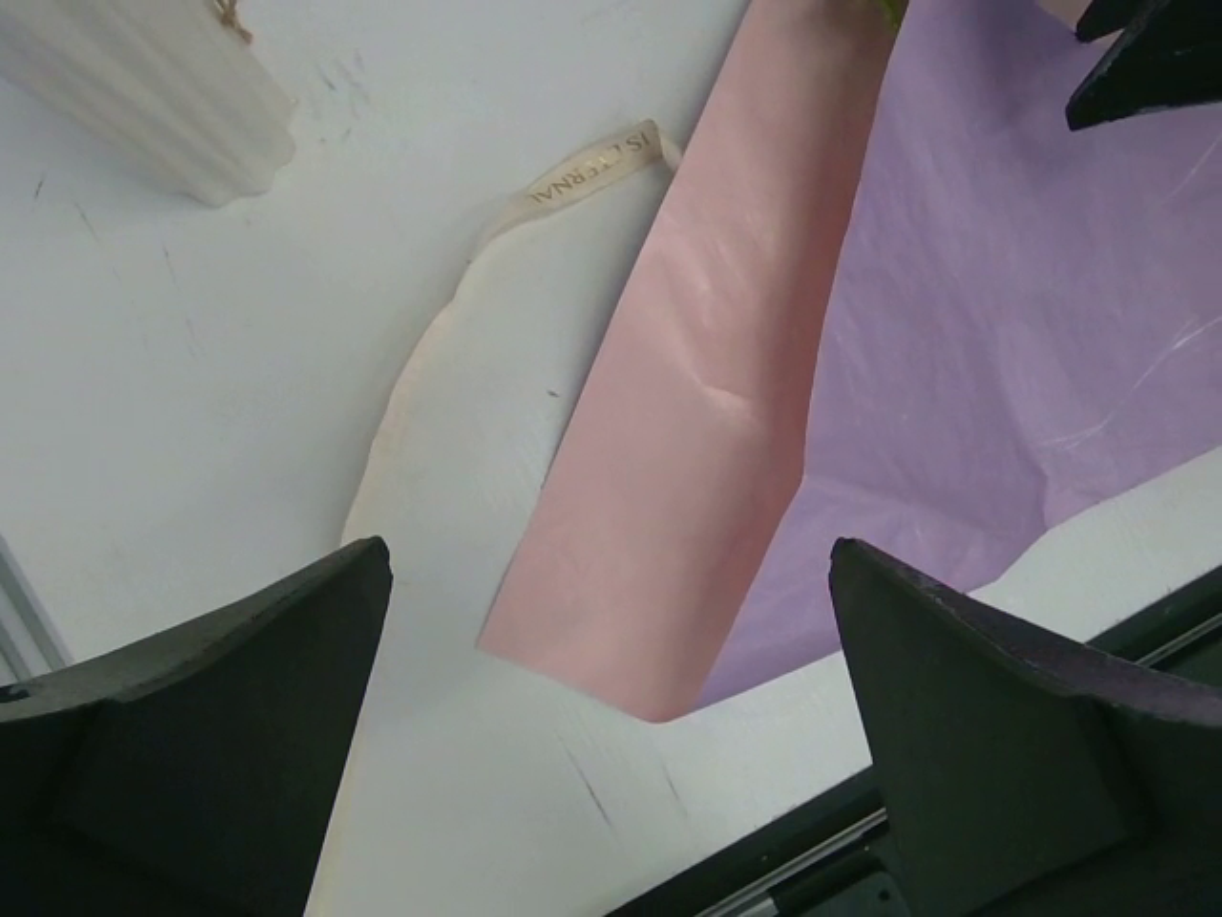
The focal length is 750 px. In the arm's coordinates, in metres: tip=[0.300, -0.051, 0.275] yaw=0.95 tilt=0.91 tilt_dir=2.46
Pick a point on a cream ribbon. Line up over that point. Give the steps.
Cream ribbon: at (407, 386)
Spot straight below the gripper: (572, 512)
Offset right in the picture ≈ -0.089 m
Offset up in the picture ≈ 0.067 m
Picture right, in the arm's axes = (cos(yaw), sin(yaw)) = (cos(0.95), sin(0.95)) = (0.582, 0.813)
Picture up, in the arm's axes = (-sin(yaw), cos(yaw)) = (-0.813, 0.582)
Move = offset right * picture right + offset up * picture up = -0.089 * (0.582, 0.813) + 0.067 * (-0.813, 0.582) = (-0.106, -0.033) m
Goal = tip + move = (0.300, -0.051) + (-0.106, -0.033) = (0.194, -0.084) m
Length of the move = sqrt((-0.106)^2 + (-0.033)^2) = 0.111 m
Lined up already (within 0.02 m)? 0.111 >= 0.02, so no
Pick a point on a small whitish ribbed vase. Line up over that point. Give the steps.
Small whitish ribbed vase: at (172, 96)
Spot straight below the gripper: (572, 512)
Offset right in the picture ≈ -0.163 m
Offset up in the picture ≈ 0.168 m
Picture right, in the arm's axes = (cos(yaw), sin(yaw)) = (cos(0.95), sin(0.95)) = (0.582, 0.813)
Picture up, in the arm's axes = (-sin(yaw), cos(yaw)) = (-0.813, 0.582)
Move = offset right * picture right + offset up * picture up = -0.163 * (0.582, 0.813) + 0.168 * (-0.813, 0.582) = (-0.231, -0.035) m
Goal = tip + move = (0.300, -0.051) + (-0.231, -0.035) = (0.069, -0.086) m
Length of the move = sqrt((-0.231)^2 + (-0.035)^2) = 0.234 m
Lined up already (within 0.02 m)? 0.234 >= 0.02, so no
